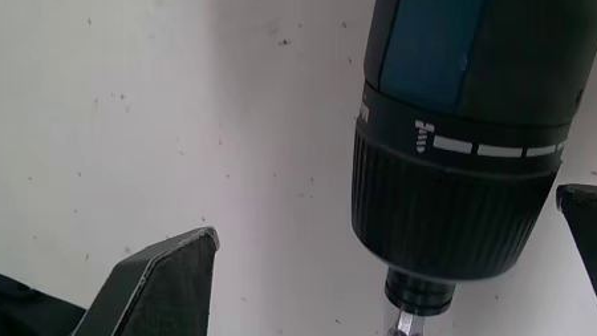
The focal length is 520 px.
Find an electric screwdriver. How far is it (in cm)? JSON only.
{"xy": [492, 67], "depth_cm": 8.1}
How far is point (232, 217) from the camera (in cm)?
16.0
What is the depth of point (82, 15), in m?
0.15
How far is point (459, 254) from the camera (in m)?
0.10
